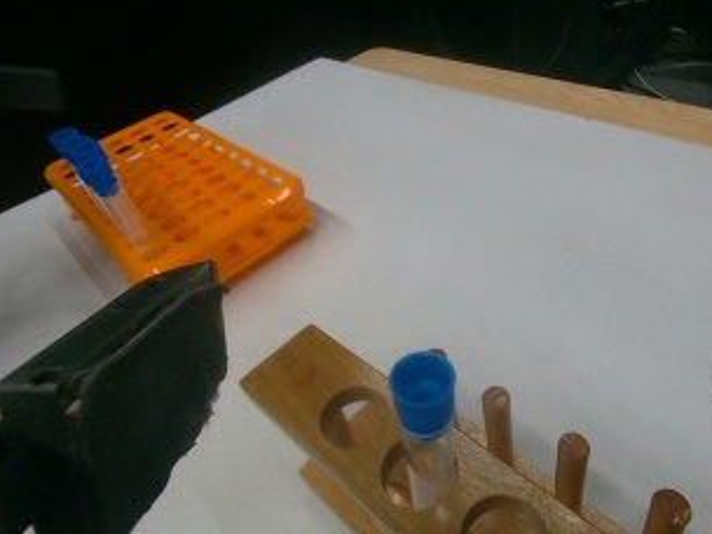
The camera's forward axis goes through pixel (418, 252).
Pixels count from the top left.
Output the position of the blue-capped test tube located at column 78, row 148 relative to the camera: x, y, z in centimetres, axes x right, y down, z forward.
(-19.3, -5.9, 28.6)
